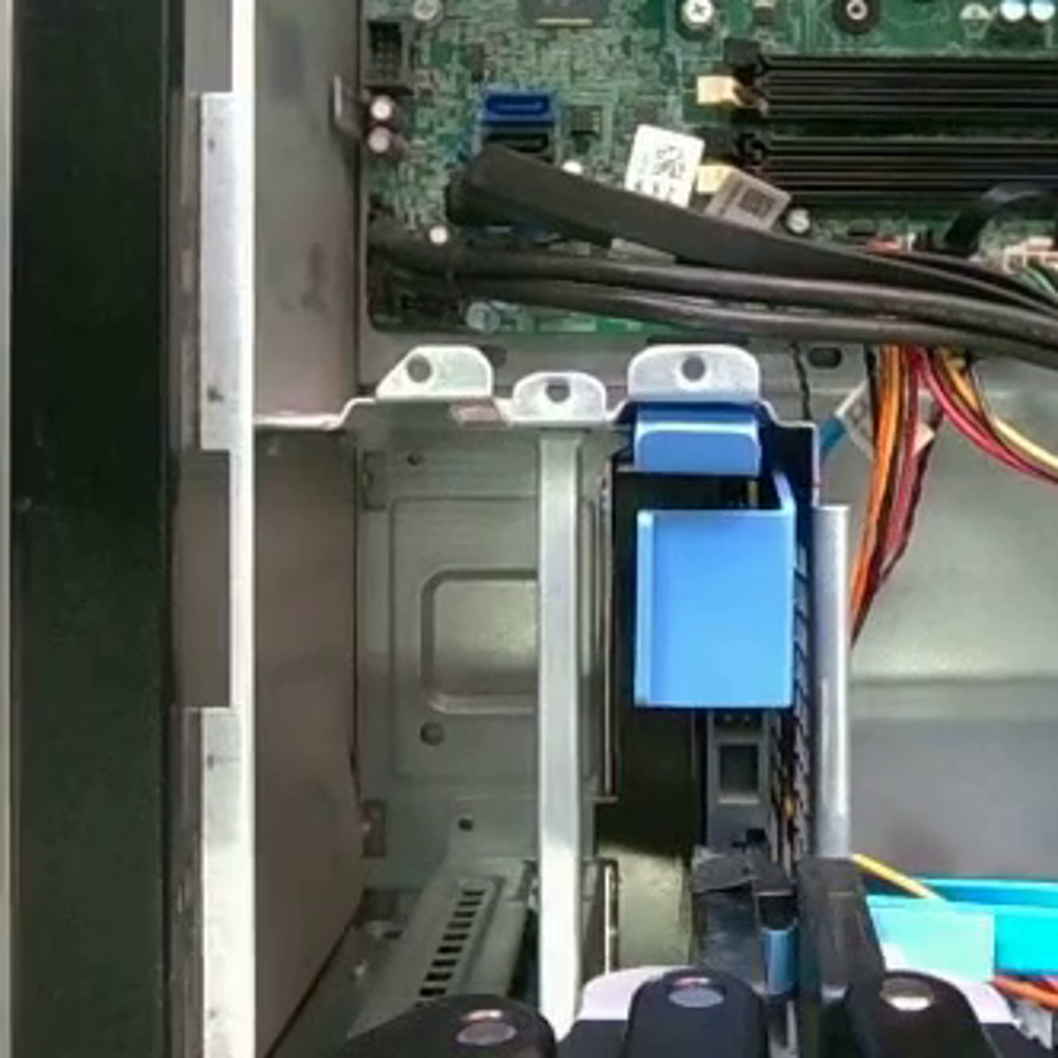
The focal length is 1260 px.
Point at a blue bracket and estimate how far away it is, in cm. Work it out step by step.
Pixel: (718, 568)
Endpoints: (715, 406), (715, 709)
Size in the image = 709 - 406 = 303 px
True size ~ 4.0 cm
Depth = focal length * true size / size in the image = 1260 * 4.0 / 303 = 16.6 cm
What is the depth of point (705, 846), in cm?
17.2
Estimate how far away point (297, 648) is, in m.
0.27
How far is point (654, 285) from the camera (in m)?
0.24
